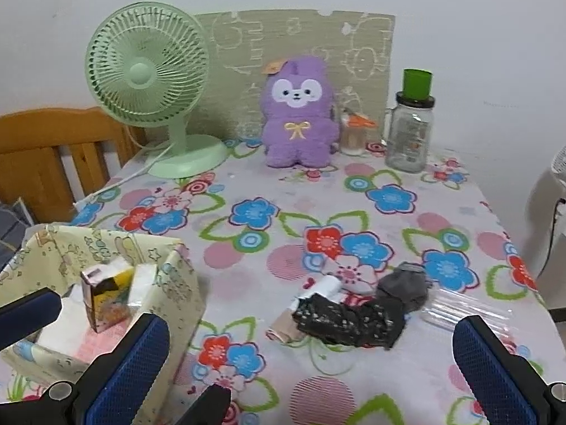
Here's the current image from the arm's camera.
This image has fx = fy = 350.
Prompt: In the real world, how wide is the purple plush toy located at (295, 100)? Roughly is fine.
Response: Around 129 millimetres.

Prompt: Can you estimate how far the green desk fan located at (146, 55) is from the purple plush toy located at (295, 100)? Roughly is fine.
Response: Around 280 millimetres.

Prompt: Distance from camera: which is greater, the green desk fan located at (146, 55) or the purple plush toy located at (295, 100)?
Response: The purple plush toy.

